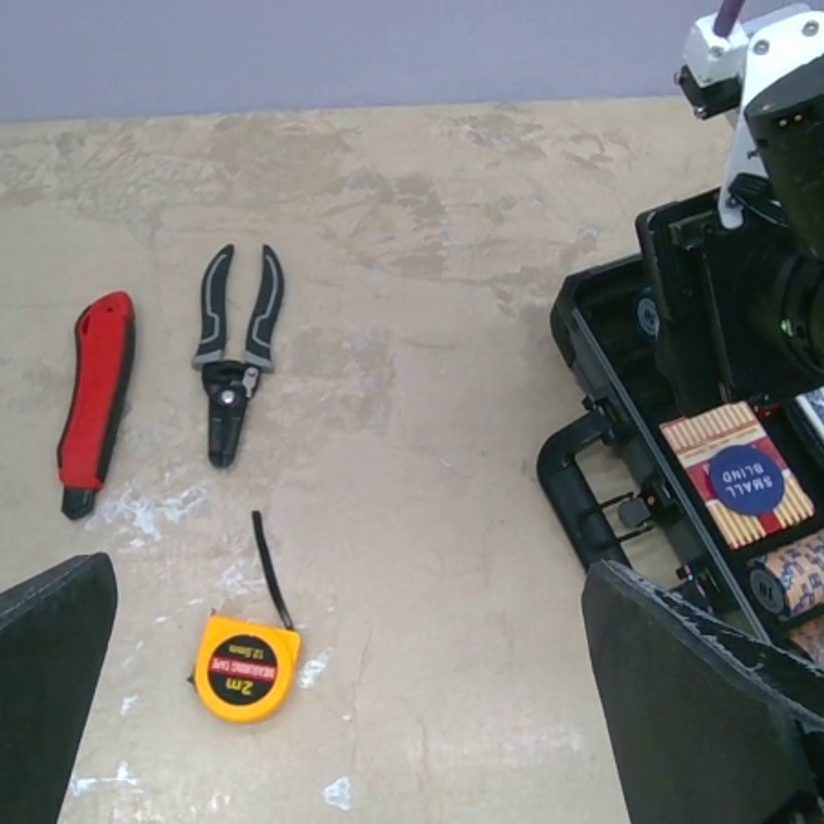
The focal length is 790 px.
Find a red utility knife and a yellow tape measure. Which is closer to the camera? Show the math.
Red utility knife: at (105, 328), depth ≈ 54.1 cm
Yellow tape measure: at (244, 667), depth ≈ 45.6 cm
Depths: 45.6 < 54.1
Closer: yellow tape measure
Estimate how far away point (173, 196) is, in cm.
61.7
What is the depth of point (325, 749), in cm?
45.9
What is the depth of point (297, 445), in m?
0.535
